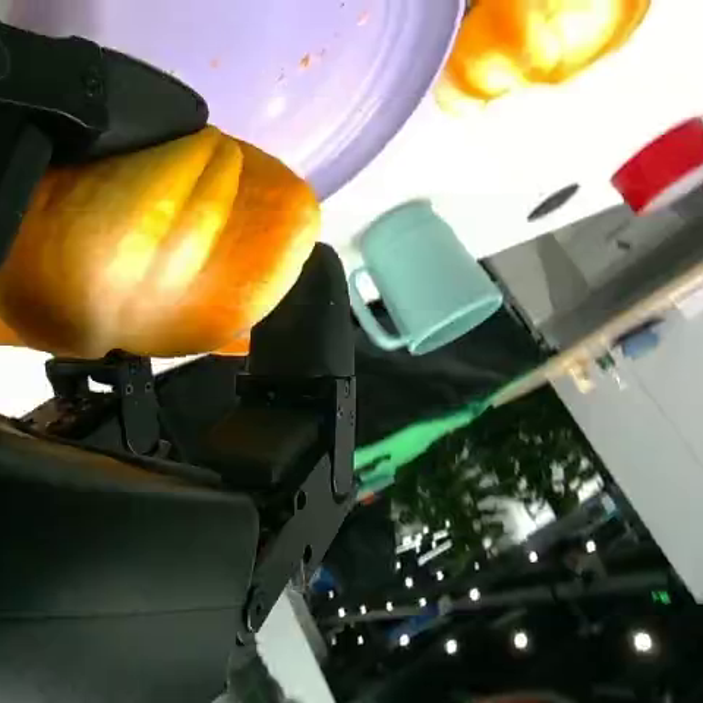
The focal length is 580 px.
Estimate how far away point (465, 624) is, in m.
4.659
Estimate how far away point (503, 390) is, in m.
1.014
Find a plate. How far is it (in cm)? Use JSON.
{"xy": [283, 73], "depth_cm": 24.3}
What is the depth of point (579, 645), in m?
4.372
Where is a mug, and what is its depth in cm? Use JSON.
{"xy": [422, 287], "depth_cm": 40.2}
